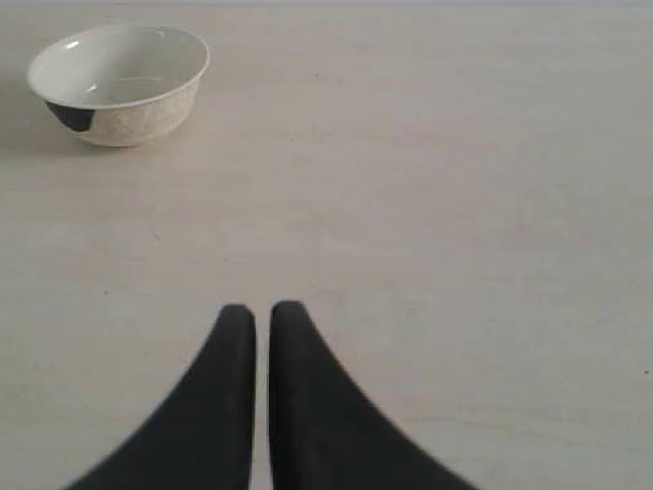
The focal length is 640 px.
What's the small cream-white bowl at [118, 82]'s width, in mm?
Close to 111 mm.
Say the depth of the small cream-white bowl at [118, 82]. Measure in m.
Its depth is about 0.503 m.
